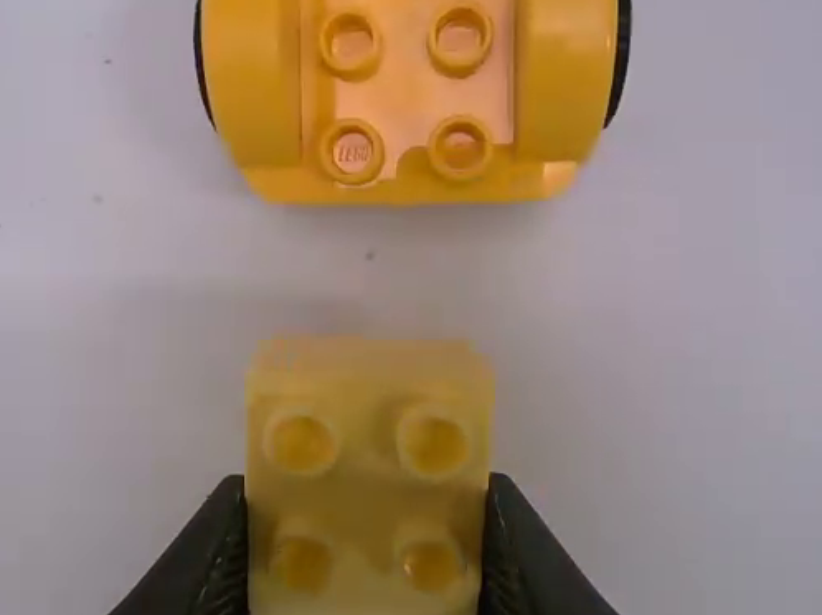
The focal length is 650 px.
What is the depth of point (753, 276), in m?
0.113
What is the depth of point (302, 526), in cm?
8.7
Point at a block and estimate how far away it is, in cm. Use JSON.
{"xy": [367, 455], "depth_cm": 8.6}
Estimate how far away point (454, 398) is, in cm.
8.5
